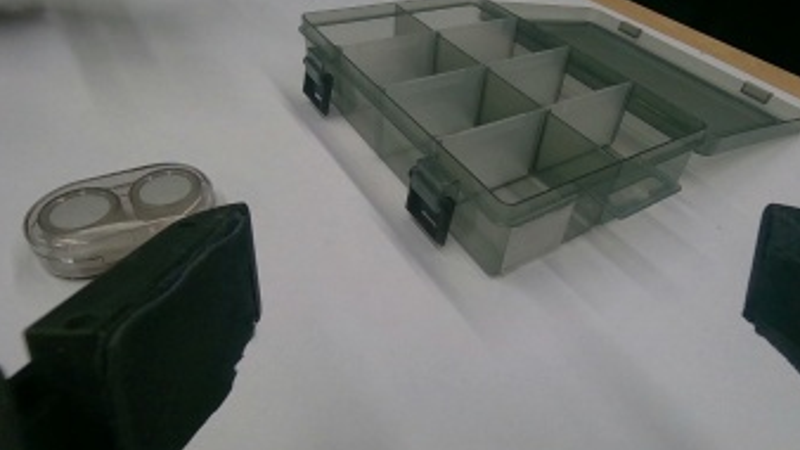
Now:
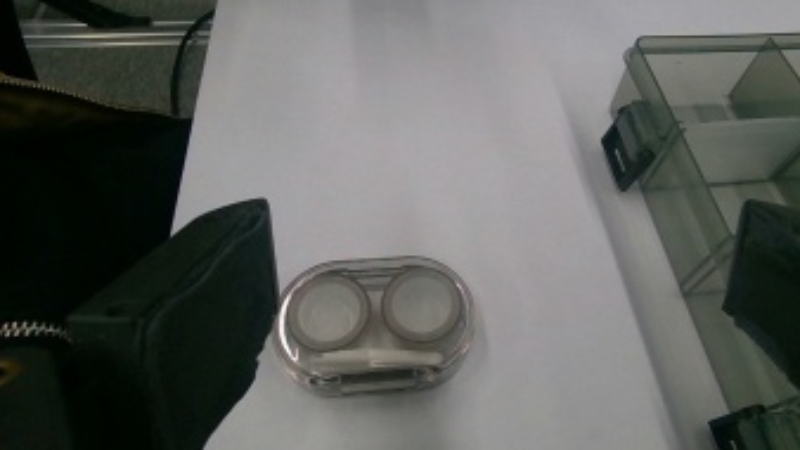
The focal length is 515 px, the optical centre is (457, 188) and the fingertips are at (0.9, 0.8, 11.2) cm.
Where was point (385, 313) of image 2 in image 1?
[133, 200]
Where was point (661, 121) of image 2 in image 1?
[328, 51]
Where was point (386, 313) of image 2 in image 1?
[134, 200]
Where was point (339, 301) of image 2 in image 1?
[89, 203]
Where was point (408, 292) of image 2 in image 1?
[152, 186]
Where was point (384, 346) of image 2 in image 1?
[131, 219]
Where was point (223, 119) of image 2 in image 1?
out of view
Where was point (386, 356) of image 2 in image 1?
[134, 223]
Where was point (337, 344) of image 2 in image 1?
[86, 225]
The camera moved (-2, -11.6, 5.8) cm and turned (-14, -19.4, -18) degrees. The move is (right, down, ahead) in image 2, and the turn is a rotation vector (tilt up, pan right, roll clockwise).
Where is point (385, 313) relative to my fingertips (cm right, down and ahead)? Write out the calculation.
In image 1: (133, 200)
Lens distortion: small
Corrected for the turn = (133, 200) rotated by (14, 19.4, 18) degrees = (359, 13)
Shift in y = 13 − 313 = -300 px
Pixels from centre = 13 − 188 = -175 px
Depth = (focal length × move down − pixels from centre × move ahead) ÷ shift = (515 × (-11.6) − (-175) × 5.8) ÷ (-300) = (-5974 − (-1015)) ÷ (-300) = -4959 ÷ (-300) = 16.5 cm
Right of the camera = (x − centre x) × depth ÷ focal length = (385 − 457) × 16.5 ÷ 515 = -2.3 cm
Down from the camera = (y − centre y) × depth ÷ focal length = (313 − 188) × 16.5 ÷ 515 = 4.0 cm
Offset = (right, down, depth) − fingertips = (-2.3, 4.0, 16.5) − (0.9, 0.8, 11.2) = (-3.2, 3.2, 5.3) cm
Between the fingers? no
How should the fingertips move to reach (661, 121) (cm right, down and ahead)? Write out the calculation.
In image 1: (328, 51)
Lens distortion: small
Corrected for the turn = (328, 51) rotated by (14, 19.4, 18) degrees = (573, -102)
Shift in y = -102 − 121 = -223 px
Pixels from centre = -102 − 188 = -290 px
Depth = (focal length × move down − pixels from centre × move ahead) ÷ shift = (515 × (-11.6) − (-290) × 5.8) ÷ (-223) = (-5974 − (-1682)) ÷ (-223) = -4292 ÷ (-223) = 19.2 cm
Right of the camera = (x − centre x) × depth ÷ focal length = (661 − 457) × 19.2 ÷ 515 = 7.6 cm
Down from the camera = (y − centre y) × depth ÷ focal length = (121 − 188) × 19.2 ÷ 515 = -2.5 cm
Offset = (right, down, depth) − fingertips = (7.6, -2.5, 19.2) − (0.9, 0.8, 11.2) = (6.7, -3.3, 8.0) cm
Between the fingers? no
